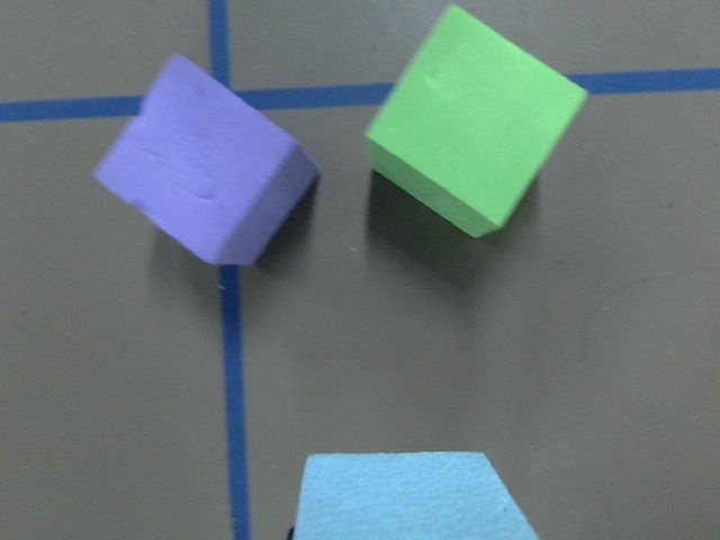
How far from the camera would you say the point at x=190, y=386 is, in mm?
265

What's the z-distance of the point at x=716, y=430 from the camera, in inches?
9.8

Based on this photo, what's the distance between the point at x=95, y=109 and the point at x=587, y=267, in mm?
260

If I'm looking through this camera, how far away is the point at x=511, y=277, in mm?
253

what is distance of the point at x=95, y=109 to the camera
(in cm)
26.6

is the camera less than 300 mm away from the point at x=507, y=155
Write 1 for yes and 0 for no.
1

